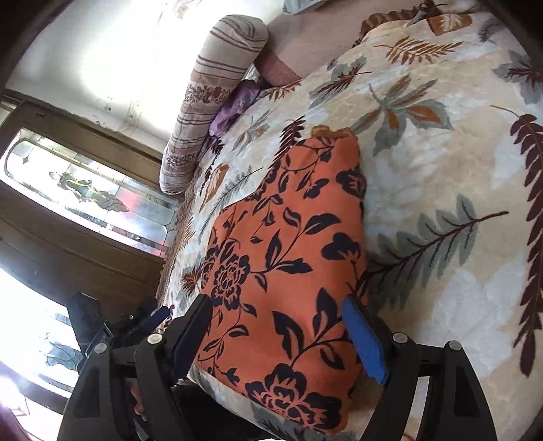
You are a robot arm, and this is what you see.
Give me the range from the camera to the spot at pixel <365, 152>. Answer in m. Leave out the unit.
0.219
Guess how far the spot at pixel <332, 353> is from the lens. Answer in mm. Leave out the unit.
115
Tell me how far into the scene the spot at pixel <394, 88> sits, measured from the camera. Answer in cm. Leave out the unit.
20.6
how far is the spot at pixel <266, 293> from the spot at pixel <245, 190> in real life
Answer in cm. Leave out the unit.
28.0
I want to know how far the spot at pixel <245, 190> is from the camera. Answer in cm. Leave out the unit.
41.2
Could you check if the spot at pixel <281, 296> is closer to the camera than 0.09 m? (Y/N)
N
